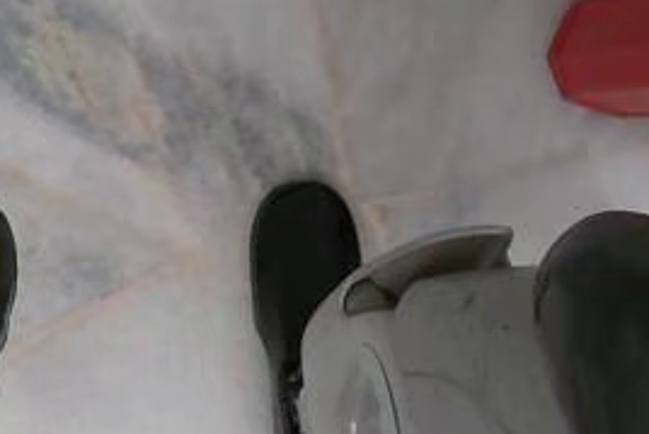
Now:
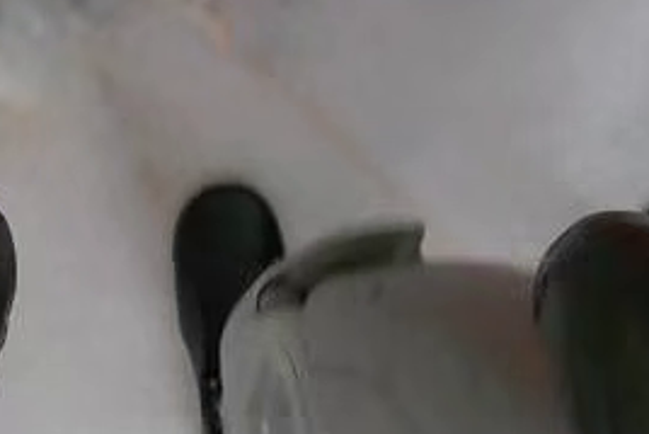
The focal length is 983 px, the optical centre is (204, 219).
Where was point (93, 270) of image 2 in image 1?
[196, 416]
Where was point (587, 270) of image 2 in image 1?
on the gripper
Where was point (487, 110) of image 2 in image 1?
hidden
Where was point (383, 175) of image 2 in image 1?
hidden
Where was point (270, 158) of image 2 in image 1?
hidden
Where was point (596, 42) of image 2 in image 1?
out of view
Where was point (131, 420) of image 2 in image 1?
out of view
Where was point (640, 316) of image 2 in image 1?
on the gripper
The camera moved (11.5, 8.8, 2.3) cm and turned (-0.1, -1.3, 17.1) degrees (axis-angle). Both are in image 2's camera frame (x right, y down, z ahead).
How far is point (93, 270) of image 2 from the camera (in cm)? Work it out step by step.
Same point in image 1: (196, 416)
Lens distortion: small
Corrected for the turn = (196, 416) rotated by (0.1, 1.3, -17.1) degrees = (276, 405)
Disparity in x = 276 - 93 = 183 px
Pixels from centre = 276 - 204 = 72 px
Depth = (focal length * move right - pixels from centre * move ahead) / disparity = (983 * 11.5 - 72 * 2.3) / 183 = (11304.5 - 165.6) / 183 = 11138.9 / 183 = 60.9 cm
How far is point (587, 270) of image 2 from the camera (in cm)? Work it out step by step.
Same point in image 1: it moves with the camera, so can't triangulate
Estimated depth ~ 9.5 cm
